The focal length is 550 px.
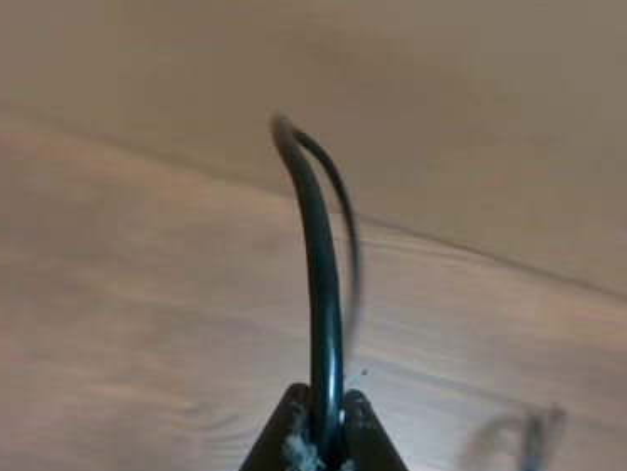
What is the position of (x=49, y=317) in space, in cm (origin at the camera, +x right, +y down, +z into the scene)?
(-26.2, 8.1, 55.3)

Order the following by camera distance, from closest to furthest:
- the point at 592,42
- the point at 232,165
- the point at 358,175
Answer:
the point at 592,42
the point at 358,175
the point at 232,165

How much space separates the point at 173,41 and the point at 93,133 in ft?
0.690

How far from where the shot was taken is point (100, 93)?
589mm

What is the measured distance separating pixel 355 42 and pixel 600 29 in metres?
0.187

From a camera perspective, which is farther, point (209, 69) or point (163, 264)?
point (163, 264)

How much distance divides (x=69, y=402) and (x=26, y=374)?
51 mm

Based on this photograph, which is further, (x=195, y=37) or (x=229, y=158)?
(x=229, y=158)

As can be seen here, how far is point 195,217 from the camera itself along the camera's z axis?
0.631 m

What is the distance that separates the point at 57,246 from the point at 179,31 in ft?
0.875

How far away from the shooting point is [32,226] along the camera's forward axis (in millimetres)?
596

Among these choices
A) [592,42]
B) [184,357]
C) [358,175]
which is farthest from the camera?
[358,175]

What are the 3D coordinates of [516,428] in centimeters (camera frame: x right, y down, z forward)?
(21.5, 20.3, 57.1)

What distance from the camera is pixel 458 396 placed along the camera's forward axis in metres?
0.578

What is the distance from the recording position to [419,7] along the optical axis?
1.345 ft

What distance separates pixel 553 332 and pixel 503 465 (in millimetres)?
170

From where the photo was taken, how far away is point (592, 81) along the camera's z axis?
424 mm

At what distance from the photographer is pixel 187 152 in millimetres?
638

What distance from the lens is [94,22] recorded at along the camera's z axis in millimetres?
504

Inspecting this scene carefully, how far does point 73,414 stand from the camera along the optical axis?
1.688ft

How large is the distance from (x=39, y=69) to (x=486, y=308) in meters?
0.559

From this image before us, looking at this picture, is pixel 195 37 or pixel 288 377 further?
pixel 288 377

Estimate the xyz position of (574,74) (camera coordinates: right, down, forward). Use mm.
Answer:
(208, -128, 424)
